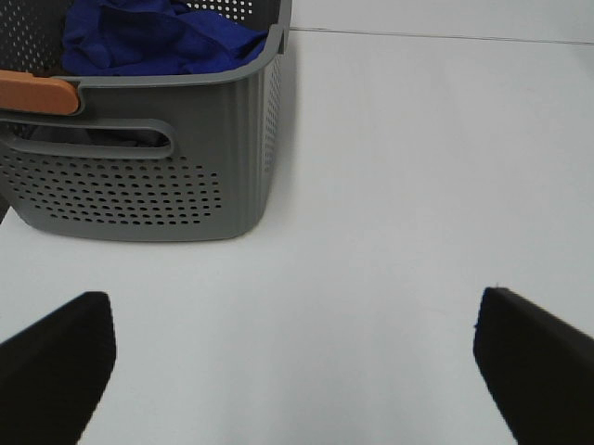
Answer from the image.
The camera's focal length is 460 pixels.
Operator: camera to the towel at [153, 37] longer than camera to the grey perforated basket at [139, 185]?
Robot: Yes
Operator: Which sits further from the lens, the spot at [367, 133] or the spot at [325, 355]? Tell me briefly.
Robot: the spot at [367, 133]
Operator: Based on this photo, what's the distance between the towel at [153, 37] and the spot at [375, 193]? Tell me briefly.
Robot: That's roughly 28.1 centimeters.
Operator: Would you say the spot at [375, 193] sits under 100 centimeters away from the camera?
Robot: Yes
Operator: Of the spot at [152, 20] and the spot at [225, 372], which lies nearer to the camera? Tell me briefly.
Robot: The spot at [225, 372], by the look of it.
